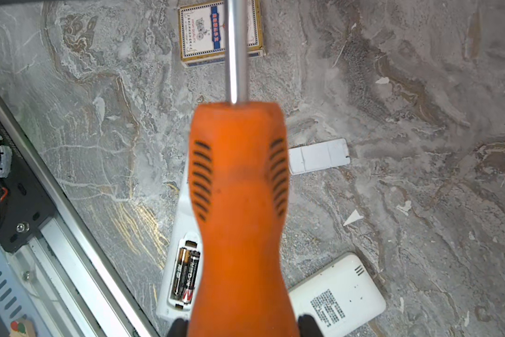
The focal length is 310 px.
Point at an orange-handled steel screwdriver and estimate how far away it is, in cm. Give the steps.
Position in the image: (244, 331)
Opposite edges: (189, 161), (287, 161)
Span in pixels = 287 - 189 = 98 px
Real span ≈ 2.3 cm
Distance from the camera = focal length · real span / span in pixels = 310 · 2.3 / 98 = 7.3 cm
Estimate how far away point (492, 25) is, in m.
0.305
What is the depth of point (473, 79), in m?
0.302
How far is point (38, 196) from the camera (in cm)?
35.0
